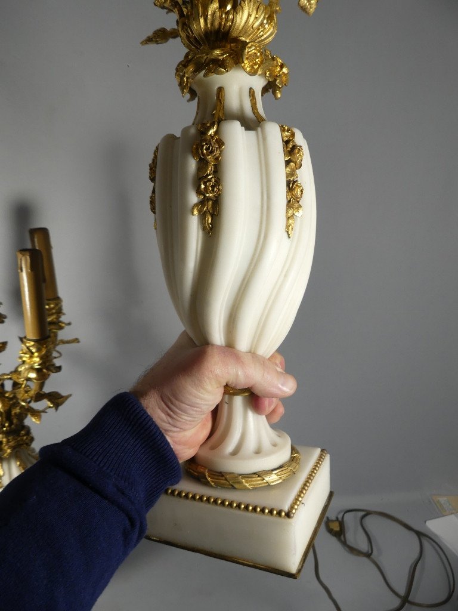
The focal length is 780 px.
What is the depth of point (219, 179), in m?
0.645
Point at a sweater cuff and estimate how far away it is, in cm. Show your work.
Pixel: (129, 447)
Endpoints: (96, 415), (170, 485)
Span in the image = sqrt((170 - 96)**2 + (485 - 415)**2) = 102 px
Actual span ~ 8.2 cm
Distance from the camera = focal length * actual span / span in the image = 780 * 8.2 / 102 = 62.7 cm
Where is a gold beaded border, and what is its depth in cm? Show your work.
Pixel: (256, 507)
Endpoints: (167, 494), (309, 487)
Span in the image = sqrt((309 - 167)**2 + (494 - 487)**2) = 142 px
Actual span ~ 12.4 cm
Distance from the camera = focal length * actual span / span in the image = 780 * 12.4 / 142 = 68.1 cm
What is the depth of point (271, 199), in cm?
64.6
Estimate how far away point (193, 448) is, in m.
0.717
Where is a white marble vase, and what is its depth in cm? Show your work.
Pixel: (234, 253)
Endpoints: (228, 73), (247, 473)
Span in the image = sqrt((247 - 228)**2 + (473 - 73)**2) = 400 px
Actual span ~ 34.5 cm
Distance from the camera = focal length * actual span / span in the image = 780 * 34.5 / 400 = 67.3 cm
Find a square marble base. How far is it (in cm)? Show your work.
Pixel: (248, 517)
Endpoints: (148, 530), (325, 508)
Span in the image = sqrt((325 - 148)**2 + (530 - 508)**2) = 178 px
Actual span ~ 15.8 cm
Distance from the camera = focal length * actual span / span in the image = 780 * 15.8 / 178 = 69.2 cm
